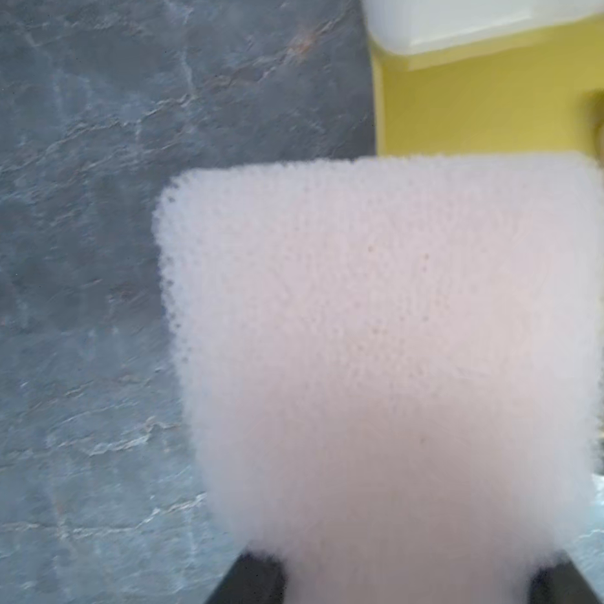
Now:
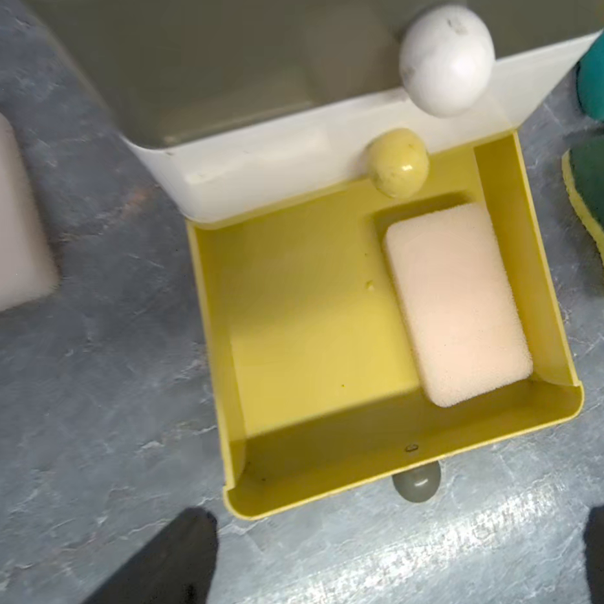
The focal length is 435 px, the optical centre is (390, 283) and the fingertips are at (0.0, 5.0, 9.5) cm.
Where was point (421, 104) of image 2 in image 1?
out of view
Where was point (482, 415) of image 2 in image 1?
out of view
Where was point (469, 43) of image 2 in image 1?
out of view
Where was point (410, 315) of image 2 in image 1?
out of view
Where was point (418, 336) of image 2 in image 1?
out of view
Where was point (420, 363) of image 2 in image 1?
out of view
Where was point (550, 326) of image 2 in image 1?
out of view
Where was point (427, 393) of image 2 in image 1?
out of view
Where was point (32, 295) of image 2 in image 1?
[185, 141]
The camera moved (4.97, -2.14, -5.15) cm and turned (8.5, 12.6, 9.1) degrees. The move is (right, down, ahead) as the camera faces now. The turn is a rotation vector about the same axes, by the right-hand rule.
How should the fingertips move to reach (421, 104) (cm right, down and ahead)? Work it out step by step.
Same point in image 1: out of view, so can't triangulate
Estimated depth ≈ 13.0 cm
Right of the camera ≈ 0.9 cm
Down from the camera ≈ -5.0 cm
Offset = (right, down, depth) - fingertips = (0.9, -5.0, 13.0) - (0.0, 5.0, 9.5) = (0.9, -10.0, 3.5) cm
If I closed now, would that point be between the fingertips? no
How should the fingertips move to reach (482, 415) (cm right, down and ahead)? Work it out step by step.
Same point in image 1: out of view, so can't triangulate
Estimated depth ≈ 28.4 cm
Right of the camera ≈ 6.0 cm
Down from the camera ≈ 8.1 cm
Offset = (right, down, depth) - fingertips = (6.0, 8.1, 28.4) - (0.0, 5.0, 9.5) = (6.0, 3.1, 18.9) cm
If I closed now, would that point be between the fingertips? no
